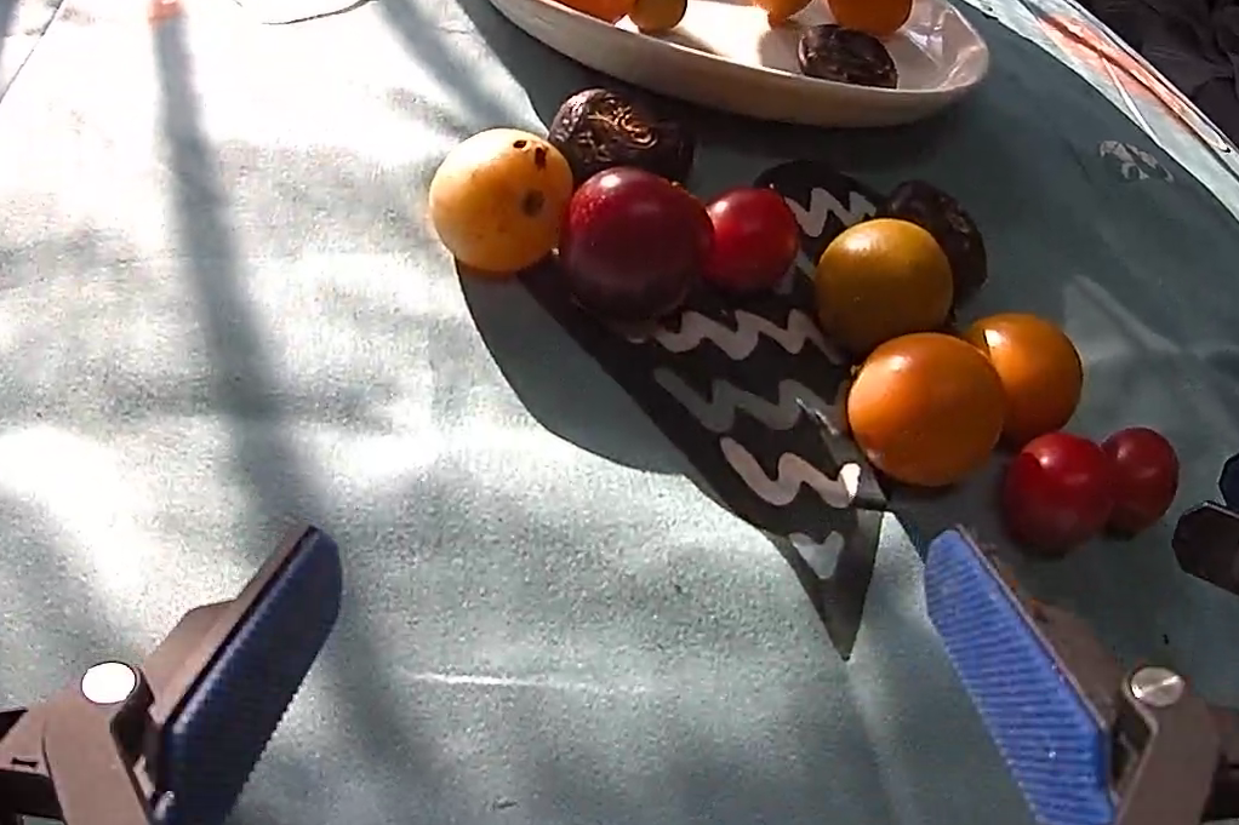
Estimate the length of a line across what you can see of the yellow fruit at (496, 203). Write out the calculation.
Physical size ≈ 3.8 cm
Endpoints: (475, 270), (521, 130)
Size in the image = √((521 - 475)² + (270 - 130)²) = 147 px
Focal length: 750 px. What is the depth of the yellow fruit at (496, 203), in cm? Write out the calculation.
Depth = focal length × physical size / size in the image = 750 × 3.8 / 147 = 19.4 cm
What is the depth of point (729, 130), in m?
0.27
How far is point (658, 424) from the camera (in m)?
0.18
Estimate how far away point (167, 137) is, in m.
0.21
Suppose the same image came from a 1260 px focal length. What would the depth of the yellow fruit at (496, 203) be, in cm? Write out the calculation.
Depth = focal length × physical size / size in the image = 1260 × 3.8 / 147 = 32.6 cm
